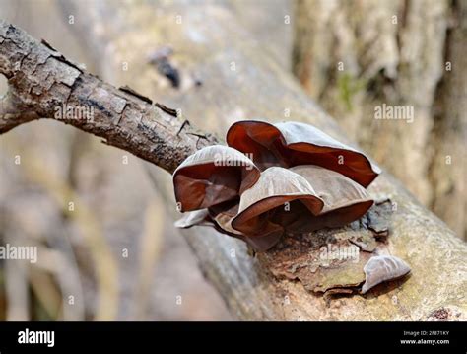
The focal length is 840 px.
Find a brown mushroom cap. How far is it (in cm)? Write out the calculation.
Location: (300, 148)
Edges: (229, 130), (378, 168)
Apparent span = √((378 − 229)² + (168 − 130)²) = 154 px
Actual span ≈ 7.3 cm
Depth = focal length × actual span / apparent span = 840 × 7.3 / 154 = 39.8 cm
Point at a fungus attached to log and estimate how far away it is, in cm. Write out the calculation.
Location: (278, 183)
Edges: (175, 187), (374, 177)
Apparent span = √((374 − 175)² + (187 − 177)²) = 199 px
Actual span ≈ 9.3 cm
Depth = focal length × actual span / apparent span = 840 × 9.3 / 199 = 39.3 cm
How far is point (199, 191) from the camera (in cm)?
39.3
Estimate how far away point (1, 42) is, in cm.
38.6
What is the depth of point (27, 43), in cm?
39.1
